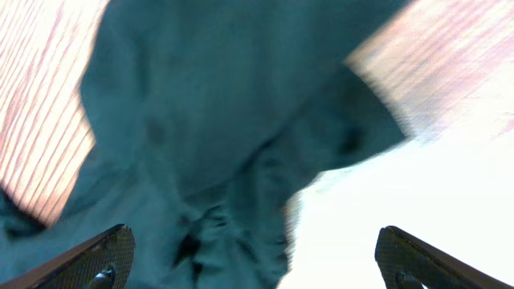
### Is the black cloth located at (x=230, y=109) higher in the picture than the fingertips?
Yes

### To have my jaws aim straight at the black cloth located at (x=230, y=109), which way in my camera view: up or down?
Up

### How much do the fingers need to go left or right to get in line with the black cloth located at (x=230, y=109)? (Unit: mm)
18 millimetres to the left

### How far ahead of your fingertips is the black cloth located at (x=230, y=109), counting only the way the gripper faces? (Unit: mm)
111 millimetres

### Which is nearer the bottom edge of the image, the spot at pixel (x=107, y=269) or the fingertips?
The spot at pixel (x=107, y=269)

